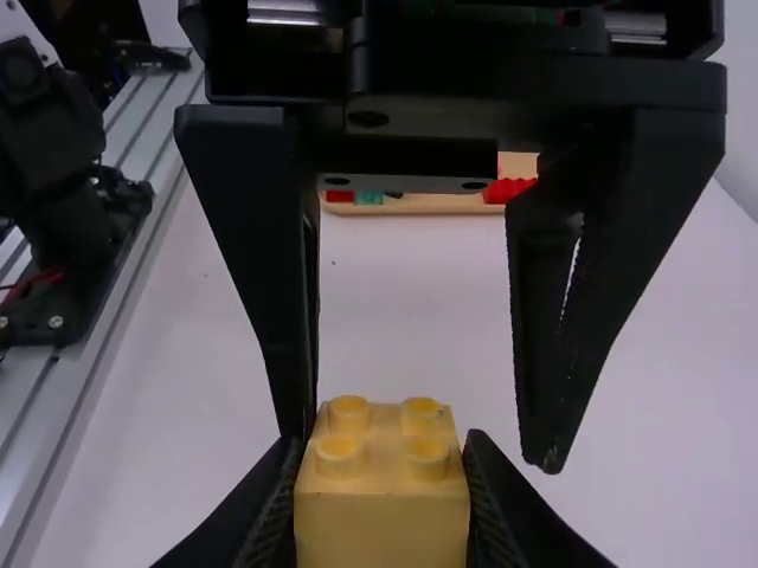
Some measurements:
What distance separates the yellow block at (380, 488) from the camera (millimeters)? 80 mm.
